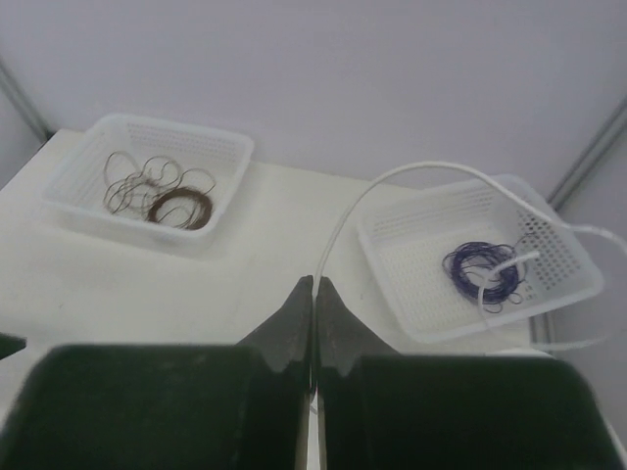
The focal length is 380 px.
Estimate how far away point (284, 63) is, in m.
0.671
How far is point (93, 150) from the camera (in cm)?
78.5
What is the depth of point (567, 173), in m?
0.720
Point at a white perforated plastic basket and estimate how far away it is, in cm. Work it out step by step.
Pixel: (74, 191)
Opposite edges: (132, 242), (159, 120)
Size in the image = √((159 - 132)² + (242 - 120)²) = 125 px
True size ≈ 26.6 cm
Depth = focal length · true size / size in the image = 380 · 26.6 / 125 = 80.9 cm
